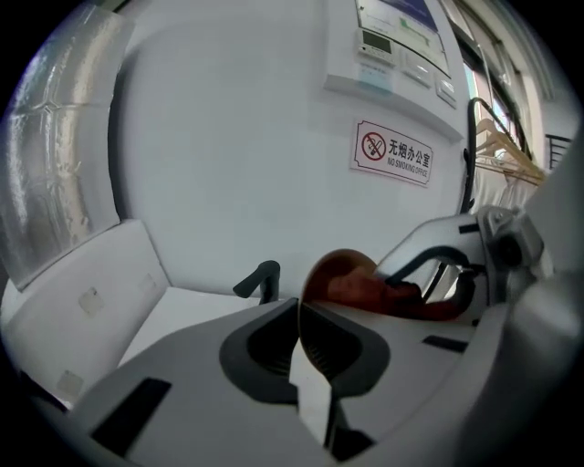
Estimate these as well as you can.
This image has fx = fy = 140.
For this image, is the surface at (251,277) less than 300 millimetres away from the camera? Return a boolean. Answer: true
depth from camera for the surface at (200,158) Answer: 257 millimetres
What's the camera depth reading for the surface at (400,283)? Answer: 96 millimetres
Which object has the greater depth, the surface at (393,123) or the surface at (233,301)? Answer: the surface at (233,301)
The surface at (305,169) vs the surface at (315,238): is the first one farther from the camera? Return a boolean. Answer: false
